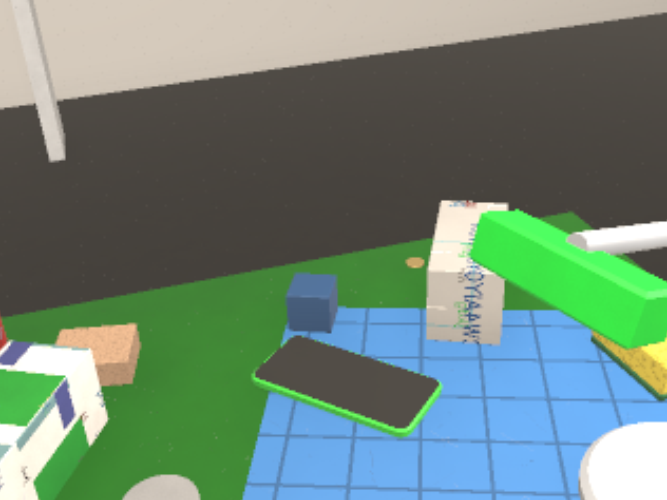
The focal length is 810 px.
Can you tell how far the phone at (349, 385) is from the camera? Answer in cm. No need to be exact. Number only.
63
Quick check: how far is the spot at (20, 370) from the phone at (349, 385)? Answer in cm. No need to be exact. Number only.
24
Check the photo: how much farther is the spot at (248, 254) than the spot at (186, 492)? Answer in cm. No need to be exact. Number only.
209
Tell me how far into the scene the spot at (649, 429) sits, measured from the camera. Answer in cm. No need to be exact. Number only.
56
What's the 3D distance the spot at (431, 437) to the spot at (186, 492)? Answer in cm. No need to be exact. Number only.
31
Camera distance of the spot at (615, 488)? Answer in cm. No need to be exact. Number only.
52
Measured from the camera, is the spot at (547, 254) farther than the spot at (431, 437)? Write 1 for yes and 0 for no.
0
